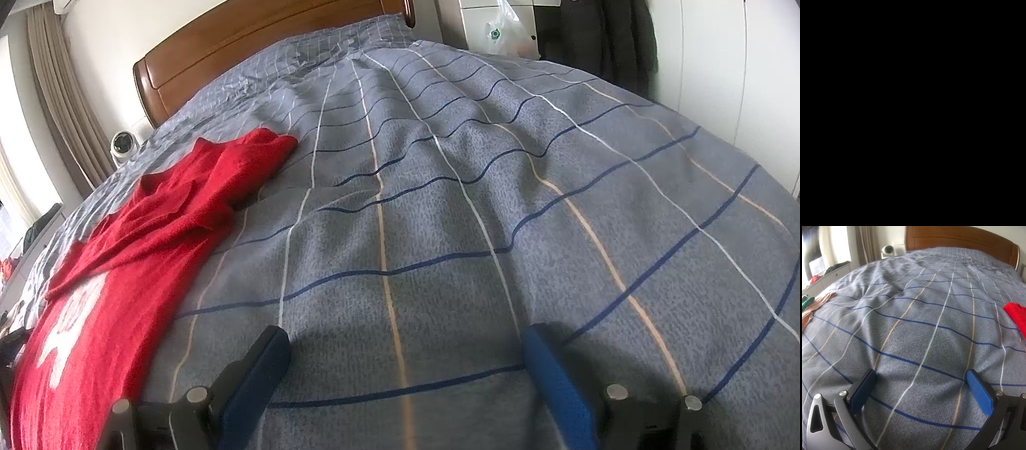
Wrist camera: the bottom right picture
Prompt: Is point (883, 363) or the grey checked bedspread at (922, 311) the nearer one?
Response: point (883, 363)

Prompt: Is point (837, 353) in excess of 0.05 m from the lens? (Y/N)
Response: Y

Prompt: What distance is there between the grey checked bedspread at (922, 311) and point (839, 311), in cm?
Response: 15.8 cm

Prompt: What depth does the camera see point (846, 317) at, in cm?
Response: 15.3 cm

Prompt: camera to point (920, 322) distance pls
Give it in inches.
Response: 5.2 in

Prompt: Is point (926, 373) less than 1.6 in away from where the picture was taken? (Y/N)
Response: N

